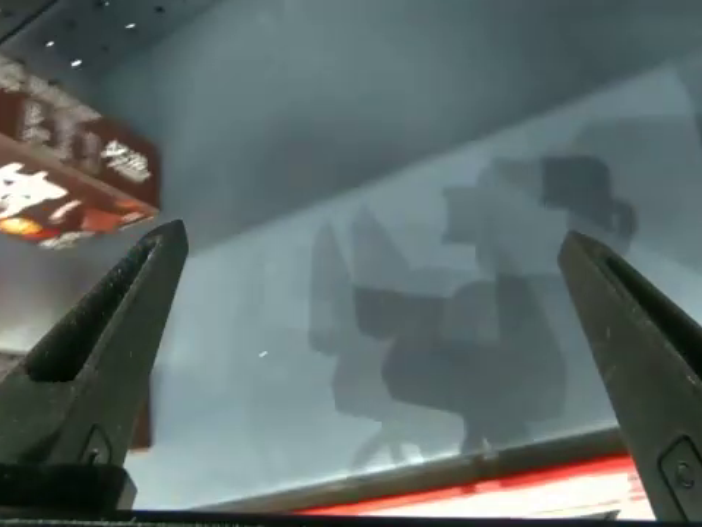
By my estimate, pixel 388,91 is twenty-four centimetres from the camera.
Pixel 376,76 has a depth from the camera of twenty-four centimetres.
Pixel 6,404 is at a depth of seven centimetres.
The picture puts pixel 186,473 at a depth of twenty-two centimetres.
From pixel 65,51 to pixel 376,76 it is twenty-two centimetres.
